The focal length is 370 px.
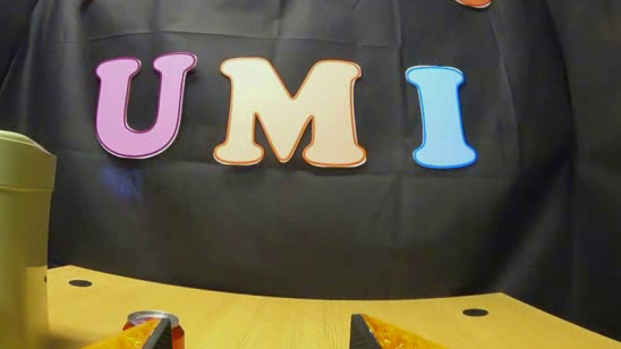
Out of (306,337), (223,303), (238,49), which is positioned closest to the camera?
(306,337)

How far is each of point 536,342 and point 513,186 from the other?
49.1 cm

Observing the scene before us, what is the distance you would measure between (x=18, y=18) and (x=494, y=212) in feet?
5.078

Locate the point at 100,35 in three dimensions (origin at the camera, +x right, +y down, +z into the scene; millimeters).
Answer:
(-628, -481, 881)

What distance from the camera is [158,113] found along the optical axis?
845mm

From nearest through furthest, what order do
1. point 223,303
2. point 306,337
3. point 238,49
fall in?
point 306,337, point 223,303, point 238,49

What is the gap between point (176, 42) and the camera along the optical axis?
2.876 ft

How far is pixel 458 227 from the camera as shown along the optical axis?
0.816 m

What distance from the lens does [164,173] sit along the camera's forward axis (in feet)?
2.709

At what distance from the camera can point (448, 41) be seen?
36.51 inches

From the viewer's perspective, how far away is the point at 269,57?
2.893ft

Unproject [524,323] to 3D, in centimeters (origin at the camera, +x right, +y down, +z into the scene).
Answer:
(42.7, 32.8, 55.5)

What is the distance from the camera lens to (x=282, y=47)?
2.930 ft

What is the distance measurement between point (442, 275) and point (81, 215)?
3.118 ft

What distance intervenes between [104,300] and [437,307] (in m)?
0.710

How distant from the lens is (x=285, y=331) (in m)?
0.576

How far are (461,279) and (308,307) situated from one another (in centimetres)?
39.1

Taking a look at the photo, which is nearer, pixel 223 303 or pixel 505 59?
pixel 223 303

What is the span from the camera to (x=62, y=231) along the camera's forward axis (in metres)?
0.816

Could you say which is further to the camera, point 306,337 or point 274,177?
point 274,177

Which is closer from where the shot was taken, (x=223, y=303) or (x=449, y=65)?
(x=223, y=303)

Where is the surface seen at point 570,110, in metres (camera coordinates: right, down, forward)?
(0.825, -0.212, 0.891)

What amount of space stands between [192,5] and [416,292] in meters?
1.079
